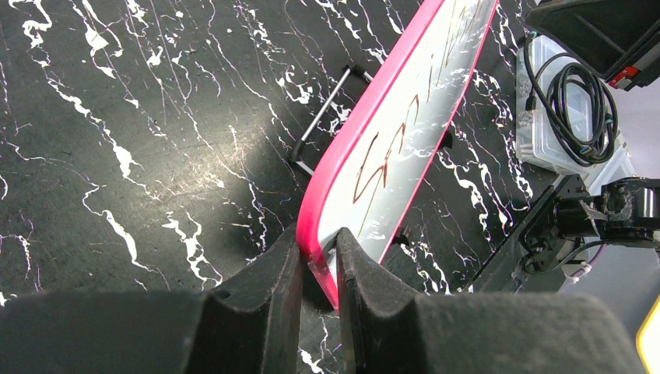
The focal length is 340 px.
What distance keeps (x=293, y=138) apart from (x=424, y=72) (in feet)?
0.710

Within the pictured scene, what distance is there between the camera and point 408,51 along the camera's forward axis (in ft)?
0.402

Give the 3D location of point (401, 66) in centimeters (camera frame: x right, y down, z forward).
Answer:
(2.8, -4.4, 12.0)

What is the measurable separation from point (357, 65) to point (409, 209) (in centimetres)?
18.8

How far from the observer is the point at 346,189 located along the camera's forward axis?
4.90 inches

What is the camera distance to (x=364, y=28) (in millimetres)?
428

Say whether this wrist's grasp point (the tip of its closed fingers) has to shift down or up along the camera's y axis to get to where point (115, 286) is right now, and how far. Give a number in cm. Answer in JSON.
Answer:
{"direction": "down", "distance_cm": 6.2}

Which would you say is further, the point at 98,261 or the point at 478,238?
the point at 478,238

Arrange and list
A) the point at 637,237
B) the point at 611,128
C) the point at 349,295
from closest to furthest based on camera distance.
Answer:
the point at 349,295
the point at 637,237
the point at 611,128

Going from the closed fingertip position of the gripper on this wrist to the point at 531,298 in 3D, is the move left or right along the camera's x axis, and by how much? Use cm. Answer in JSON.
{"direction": "right", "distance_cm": 2.3}

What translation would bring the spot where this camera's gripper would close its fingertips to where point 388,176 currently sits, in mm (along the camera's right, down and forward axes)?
(39, -26, 44)

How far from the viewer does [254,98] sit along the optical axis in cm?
35.2

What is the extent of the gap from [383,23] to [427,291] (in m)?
0.350

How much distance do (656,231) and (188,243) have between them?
0.549m

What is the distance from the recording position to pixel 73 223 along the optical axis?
10.66 inches

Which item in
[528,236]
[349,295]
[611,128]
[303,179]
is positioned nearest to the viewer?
[349,295]

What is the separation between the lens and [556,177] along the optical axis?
56.5cm

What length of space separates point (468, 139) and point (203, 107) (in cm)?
36.1

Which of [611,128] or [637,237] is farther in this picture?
[611,128]

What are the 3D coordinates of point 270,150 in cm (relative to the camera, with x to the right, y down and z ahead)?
(-5.6, -4.1, 35.2)

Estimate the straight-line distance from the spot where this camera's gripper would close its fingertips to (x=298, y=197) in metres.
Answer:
0.211

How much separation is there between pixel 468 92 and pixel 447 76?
302mm

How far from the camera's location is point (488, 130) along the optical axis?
50.5 cm

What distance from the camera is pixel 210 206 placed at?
0.319 metres

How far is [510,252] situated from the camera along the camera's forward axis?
49.1 cm

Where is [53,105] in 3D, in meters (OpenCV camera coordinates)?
(-0.224, -0.070, 0.275)
